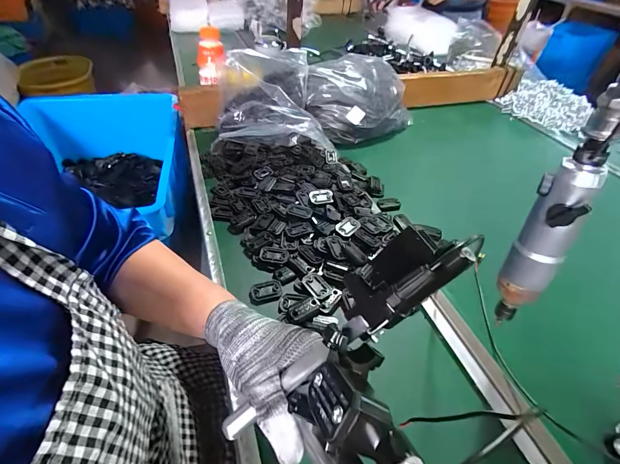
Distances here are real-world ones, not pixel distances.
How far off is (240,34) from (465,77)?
3.286 feet

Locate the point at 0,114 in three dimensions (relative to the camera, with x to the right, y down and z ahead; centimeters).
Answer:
(-16.9, -6.4, 17.0)

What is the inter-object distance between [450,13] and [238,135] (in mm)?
1396

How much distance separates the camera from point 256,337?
0.256m

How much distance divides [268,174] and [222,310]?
15.04 inches

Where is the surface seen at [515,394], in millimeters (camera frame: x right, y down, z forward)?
(230, 182, 365)

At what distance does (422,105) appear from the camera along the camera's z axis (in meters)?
0.907

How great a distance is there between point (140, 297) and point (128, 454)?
0.474 ft

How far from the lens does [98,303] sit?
23.6 cm

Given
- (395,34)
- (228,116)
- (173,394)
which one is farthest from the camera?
(395,34)

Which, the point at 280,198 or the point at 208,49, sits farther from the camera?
the point at 208,49

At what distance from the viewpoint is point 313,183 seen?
58.9 centimetres

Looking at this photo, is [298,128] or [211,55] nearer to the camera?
[298,128]

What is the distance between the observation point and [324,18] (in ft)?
5.309

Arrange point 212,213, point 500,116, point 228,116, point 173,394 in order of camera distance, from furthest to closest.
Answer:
point 500,116
point 228,116
point 212,213
point 173,394

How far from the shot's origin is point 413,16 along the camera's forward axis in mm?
1273

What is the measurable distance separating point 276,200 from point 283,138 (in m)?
0.158

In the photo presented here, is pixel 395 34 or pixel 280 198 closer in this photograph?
pixel 280 198

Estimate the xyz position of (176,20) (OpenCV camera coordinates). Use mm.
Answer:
(-601, -948, 1391)

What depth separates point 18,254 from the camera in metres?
0.182

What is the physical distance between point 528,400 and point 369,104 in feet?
2.005

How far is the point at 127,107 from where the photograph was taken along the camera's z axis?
0.910m

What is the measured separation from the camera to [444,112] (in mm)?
912
